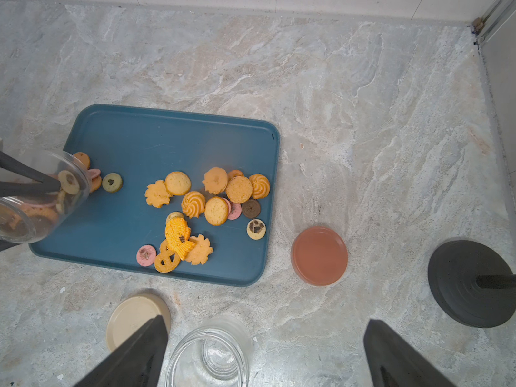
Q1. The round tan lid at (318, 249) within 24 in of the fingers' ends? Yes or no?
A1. Yes

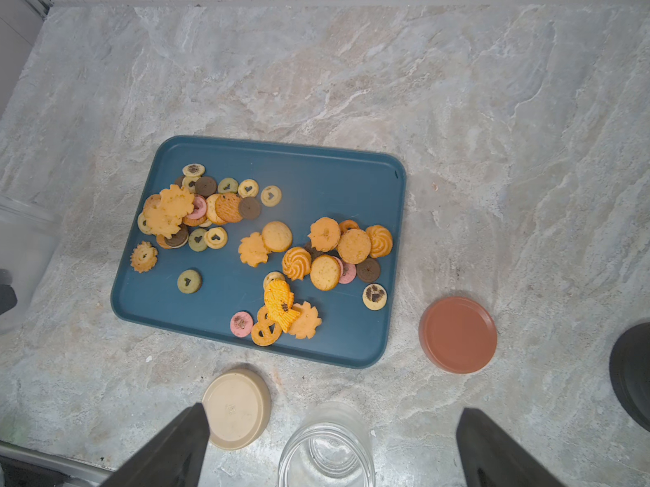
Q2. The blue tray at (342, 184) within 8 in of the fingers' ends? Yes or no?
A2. No

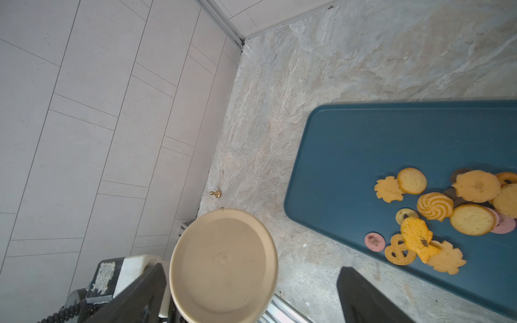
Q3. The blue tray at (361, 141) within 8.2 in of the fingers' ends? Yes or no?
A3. No

